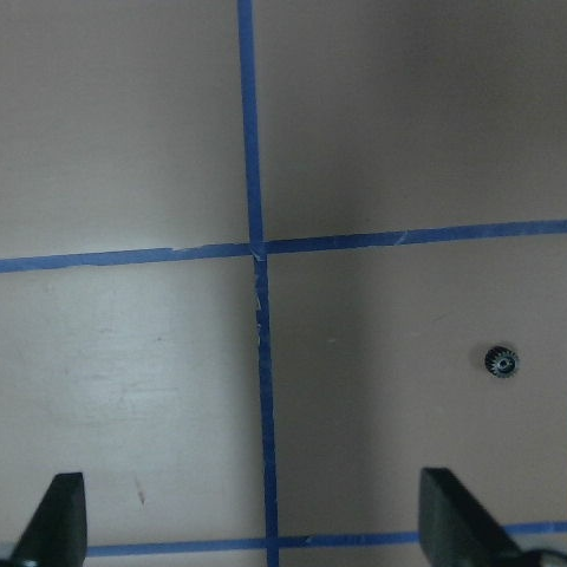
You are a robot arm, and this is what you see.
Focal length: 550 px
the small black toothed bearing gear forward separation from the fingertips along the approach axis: 22.6 cm
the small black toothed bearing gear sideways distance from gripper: 19.7 cm to the right
